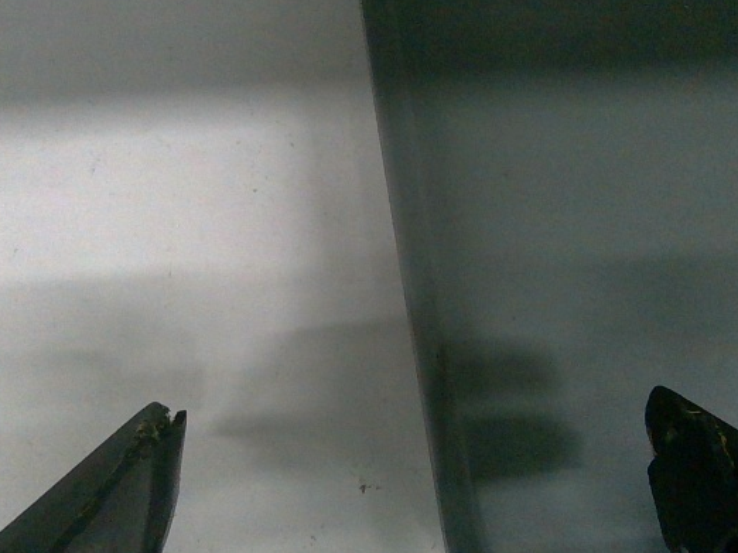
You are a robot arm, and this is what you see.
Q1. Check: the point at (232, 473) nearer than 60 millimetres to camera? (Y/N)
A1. N.

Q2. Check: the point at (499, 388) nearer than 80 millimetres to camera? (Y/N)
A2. N.

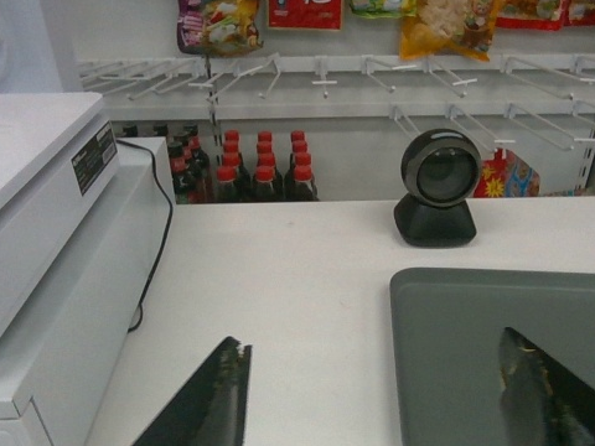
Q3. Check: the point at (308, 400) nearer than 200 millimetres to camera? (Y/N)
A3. N.

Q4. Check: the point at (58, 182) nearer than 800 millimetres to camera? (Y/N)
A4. Y.

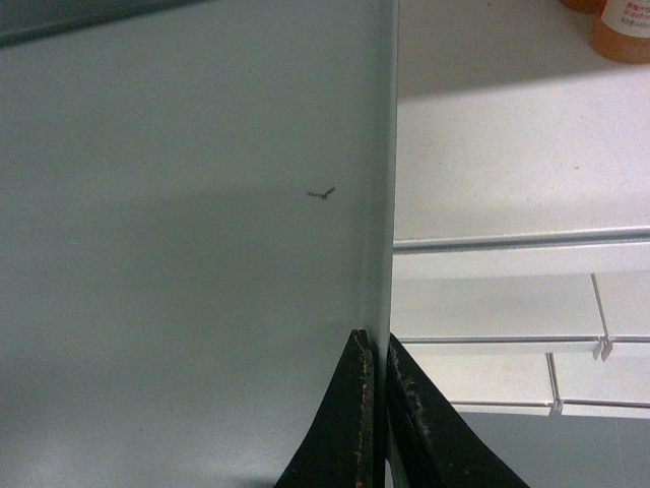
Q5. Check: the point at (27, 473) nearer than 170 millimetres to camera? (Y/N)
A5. Y.

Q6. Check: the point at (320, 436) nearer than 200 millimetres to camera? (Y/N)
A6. Y.

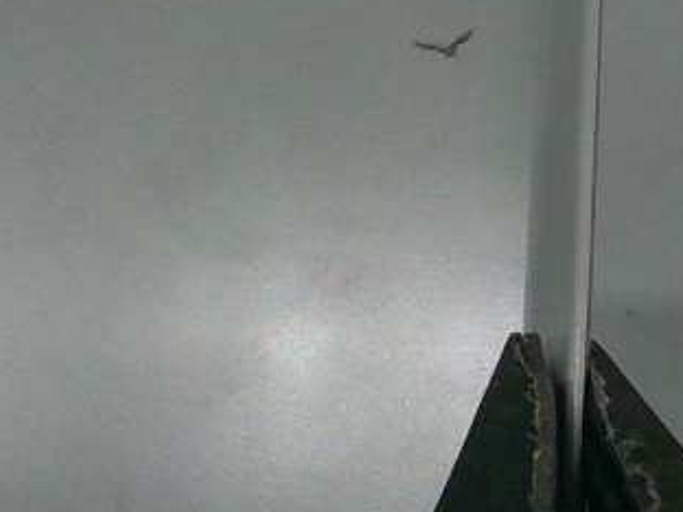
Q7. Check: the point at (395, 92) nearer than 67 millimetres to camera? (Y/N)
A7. N.

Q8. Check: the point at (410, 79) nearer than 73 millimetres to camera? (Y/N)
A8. N.

